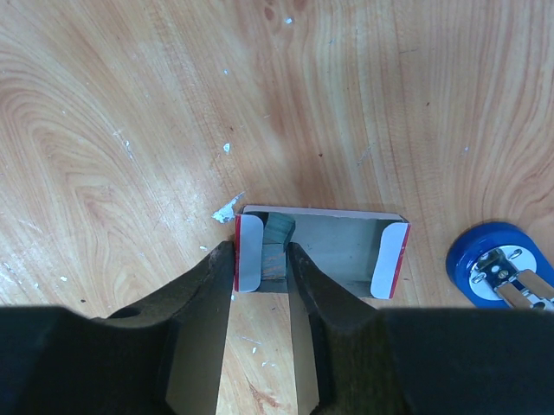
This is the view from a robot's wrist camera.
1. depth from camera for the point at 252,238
Approximately 14.1cm
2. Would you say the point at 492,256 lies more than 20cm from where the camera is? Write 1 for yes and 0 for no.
0
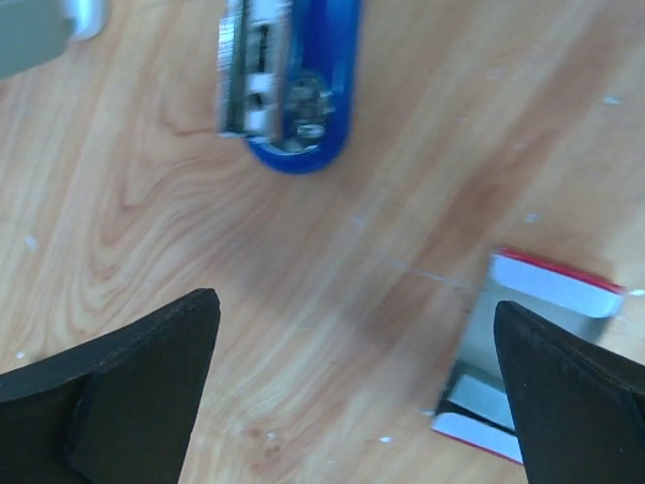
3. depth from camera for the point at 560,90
Approximately 13.3cm
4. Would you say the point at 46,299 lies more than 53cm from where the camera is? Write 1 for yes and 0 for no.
0
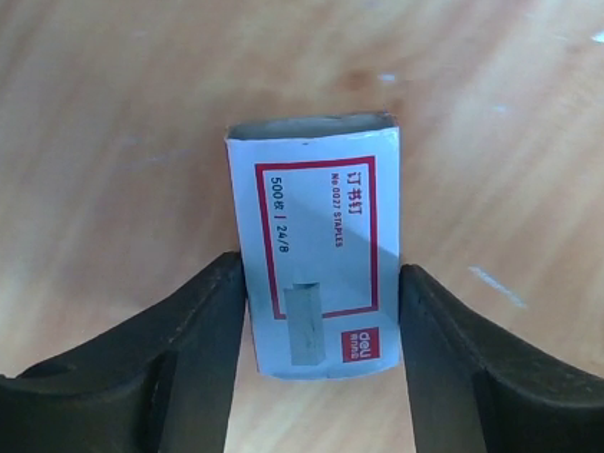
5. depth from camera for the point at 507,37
Approximately 12.5cm
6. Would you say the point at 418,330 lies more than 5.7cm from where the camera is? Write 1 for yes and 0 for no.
1
